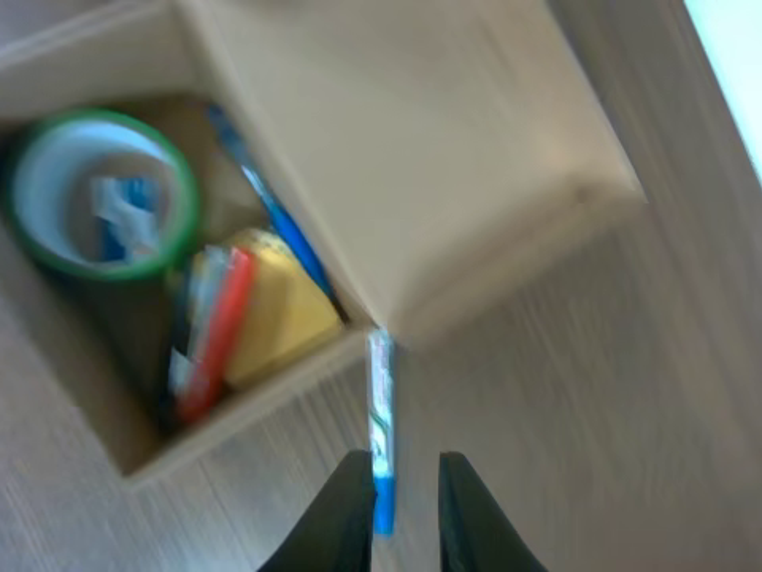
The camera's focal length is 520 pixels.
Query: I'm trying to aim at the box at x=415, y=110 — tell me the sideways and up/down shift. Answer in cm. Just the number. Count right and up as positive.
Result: (+0.2, +4.3)
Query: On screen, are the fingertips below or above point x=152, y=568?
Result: Above.
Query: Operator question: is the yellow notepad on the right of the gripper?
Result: No.
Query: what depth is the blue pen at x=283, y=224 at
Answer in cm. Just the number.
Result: 31.8
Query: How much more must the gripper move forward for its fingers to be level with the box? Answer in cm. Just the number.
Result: 20.4
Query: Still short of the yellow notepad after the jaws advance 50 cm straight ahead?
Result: No.
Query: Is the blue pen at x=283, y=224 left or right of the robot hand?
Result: left
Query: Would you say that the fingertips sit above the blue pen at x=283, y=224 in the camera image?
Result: No.
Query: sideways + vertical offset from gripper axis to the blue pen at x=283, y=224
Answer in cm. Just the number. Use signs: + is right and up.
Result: (-7.8, -2.7)
